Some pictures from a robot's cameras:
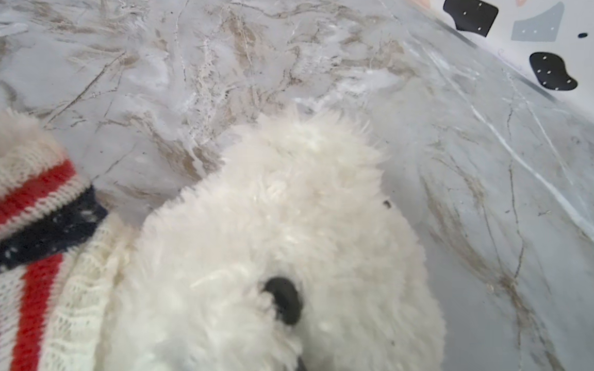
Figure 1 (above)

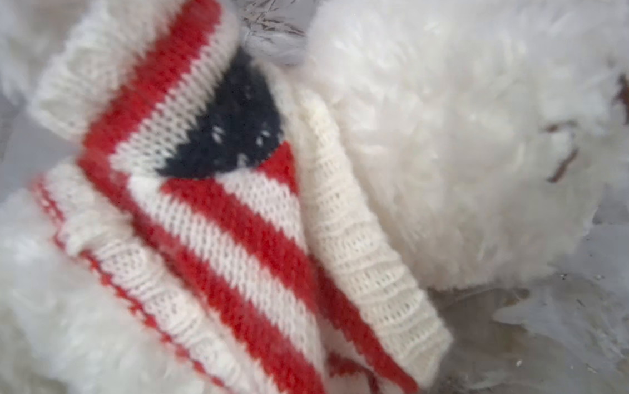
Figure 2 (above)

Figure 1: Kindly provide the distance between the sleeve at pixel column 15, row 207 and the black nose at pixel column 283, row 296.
about 87 mm

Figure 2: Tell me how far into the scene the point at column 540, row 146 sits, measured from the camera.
about 96 mm

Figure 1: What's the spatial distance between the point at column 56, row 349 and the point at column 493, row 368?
about 232 mm

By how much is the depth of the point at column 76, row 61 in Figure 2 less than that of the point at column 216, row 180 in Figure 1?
37 mm

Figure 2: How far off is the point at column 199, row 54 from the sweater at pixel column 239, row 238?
about 38 mm

